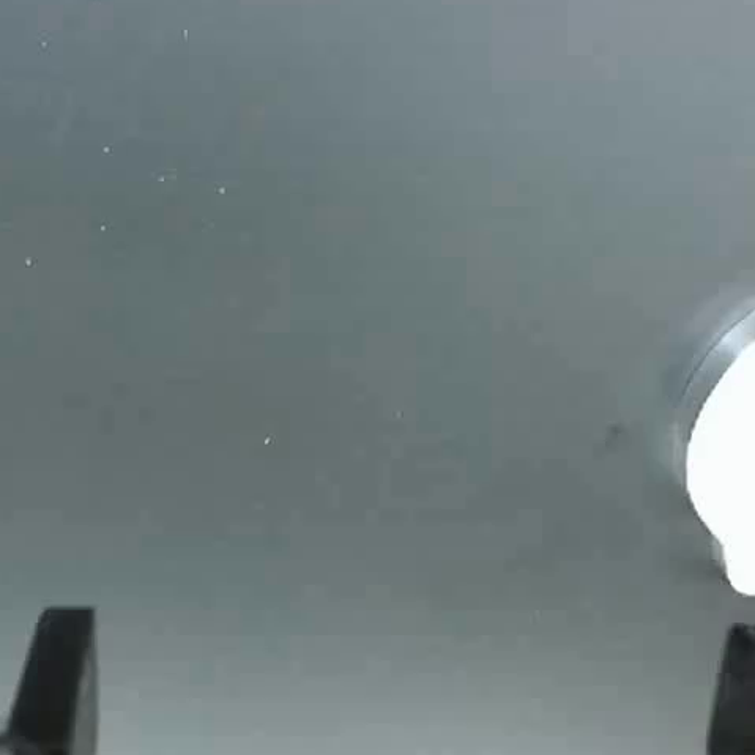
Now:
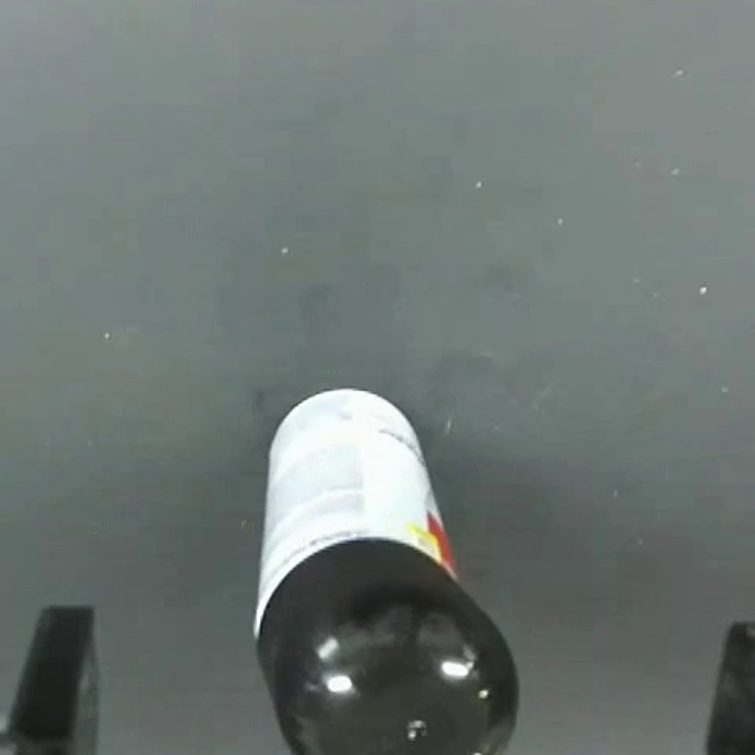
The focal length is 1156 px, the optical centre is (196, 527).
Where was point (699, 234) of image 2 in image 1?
out of view
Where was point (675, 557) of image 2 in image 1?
out of view
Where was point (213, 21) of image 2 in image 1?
out of view
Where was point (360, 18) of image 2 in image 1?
out of view
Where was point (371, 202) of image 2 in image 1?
out of view
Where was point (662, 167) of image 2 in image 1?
out of view
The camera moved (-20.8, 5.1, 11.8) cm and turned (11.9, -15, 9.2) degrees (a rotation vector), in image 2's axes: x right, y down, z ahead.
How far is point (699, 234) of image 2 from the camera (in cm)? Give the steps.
Match in image 1: out of view, so can't triangulate
Estimated depth ~ 37.4 cm
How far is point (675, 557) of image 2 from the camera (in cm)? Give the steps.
Match in image 1: out of view, so can't triangulate
Estimated depth ~ 41.9 cm
